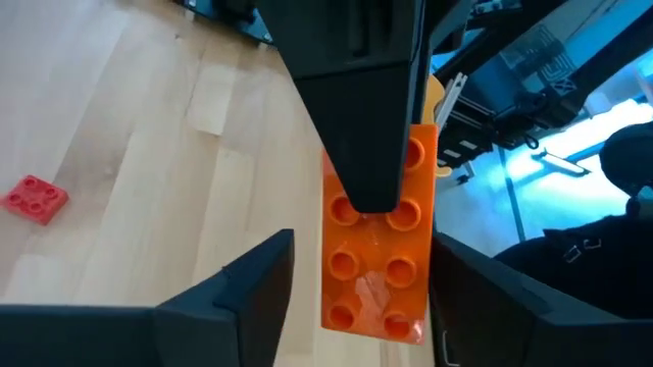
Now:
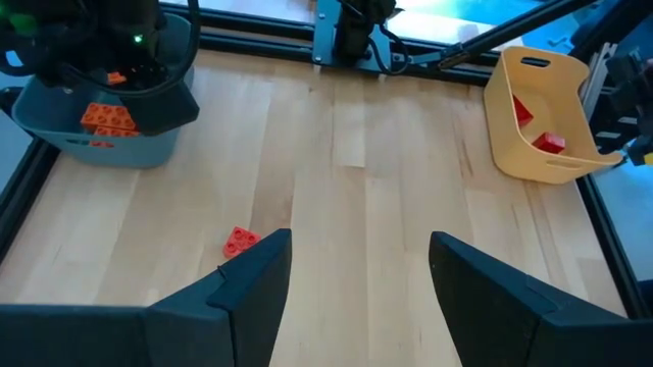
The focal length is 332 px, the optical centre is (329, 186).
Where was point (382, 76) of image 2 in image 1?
[263, 46]
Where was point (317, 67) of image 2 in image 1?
[190, 14]
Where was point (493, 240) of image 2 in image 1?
hidden
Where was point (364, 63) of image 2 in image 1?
[246, 26]
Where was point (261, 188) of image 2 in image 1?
[84, 133]
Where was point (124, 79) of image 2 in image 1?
moved
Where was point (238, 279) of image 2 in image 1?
on the gripper
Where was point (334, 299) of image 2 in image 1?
[152, 272]
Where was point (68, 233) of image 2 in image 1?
out of view
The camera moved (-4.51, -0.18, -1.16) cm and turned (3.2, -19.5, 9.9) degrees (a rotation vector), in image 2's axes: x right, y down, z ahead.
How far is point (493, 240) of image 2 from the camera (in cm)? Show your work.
In image 1: hidden, so can't triangulate
Depth by eye ≈ 43.2 cm
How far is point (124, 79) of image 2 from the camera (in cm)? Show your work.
In image 1: it moved, so can't triangulate
Depth by eye ≈ 30.6 cm
